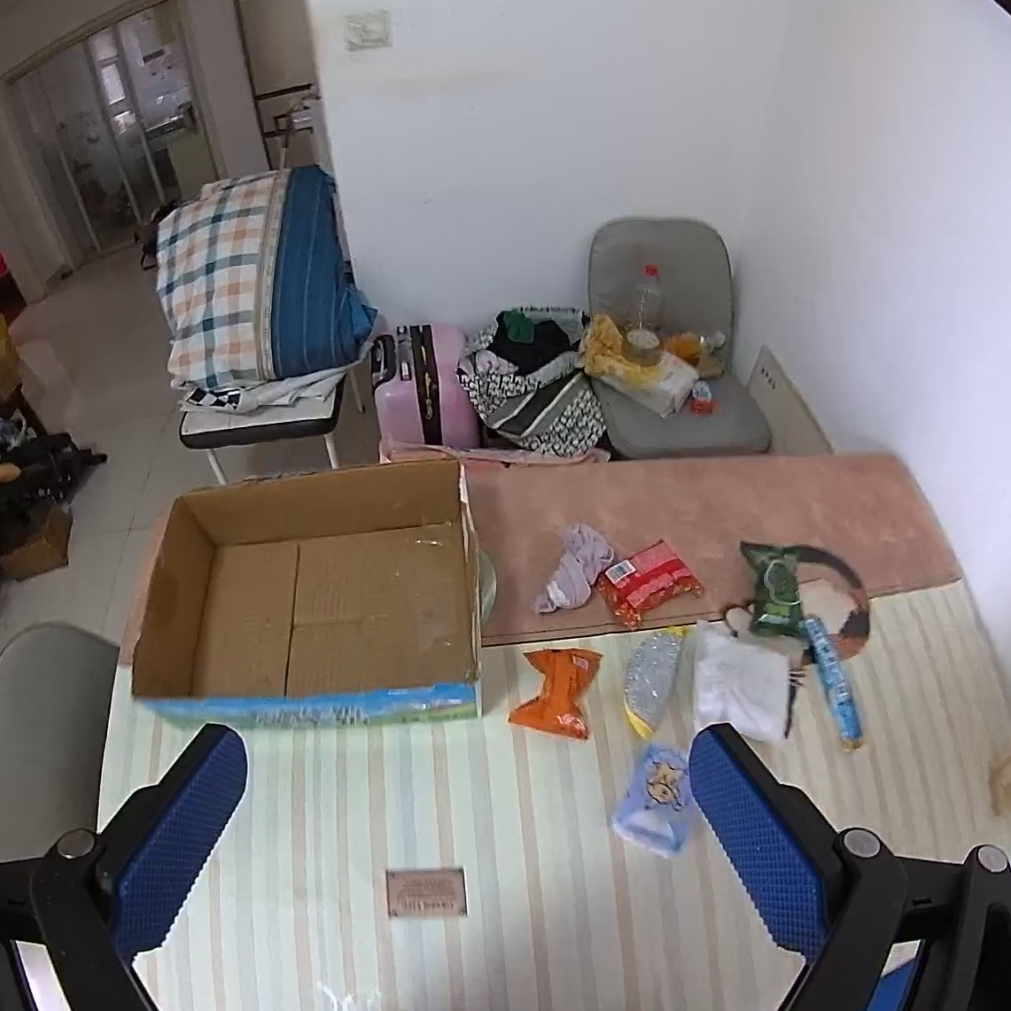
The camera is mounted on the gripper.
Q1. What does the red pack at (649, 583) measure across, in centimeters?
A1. 6.2 cm

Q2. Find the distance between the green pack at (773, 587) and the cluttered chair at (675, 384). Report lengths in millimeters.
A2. 716 mm

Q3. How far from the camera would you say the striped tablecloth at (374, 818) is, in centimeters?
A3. 48.6 cm

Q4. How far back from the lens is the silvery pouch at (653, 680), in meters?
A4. 0.508 m

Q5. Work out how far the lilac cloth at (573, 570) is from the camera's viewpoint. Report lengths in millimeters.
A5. 568 mm

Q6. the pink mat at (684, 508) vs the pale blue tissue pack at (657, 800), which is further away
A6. the pink mat

